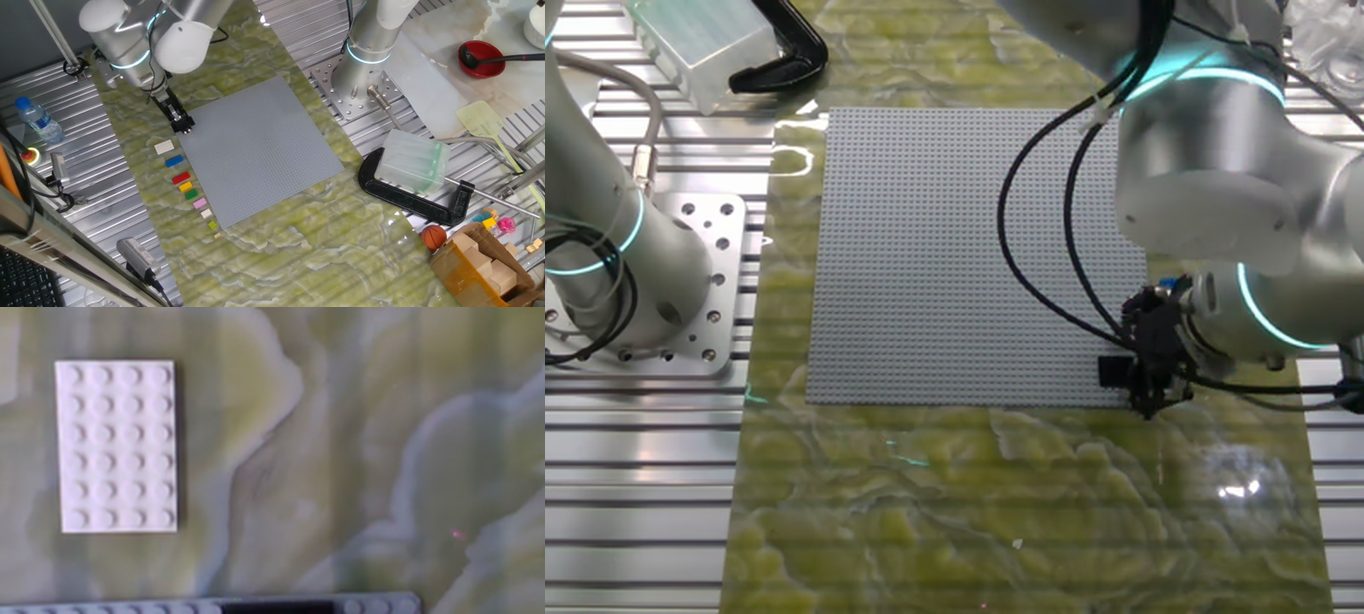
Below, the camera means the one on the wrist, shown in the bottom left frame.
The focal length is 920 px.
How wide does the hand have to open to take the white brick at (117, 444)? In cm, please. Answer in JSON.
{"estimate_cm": 3.3}
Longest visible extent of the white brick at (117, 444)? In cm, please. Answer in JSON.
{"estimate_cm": 4.7}
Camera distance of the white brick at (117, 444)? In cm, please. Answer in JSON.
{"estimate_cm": 25.3}
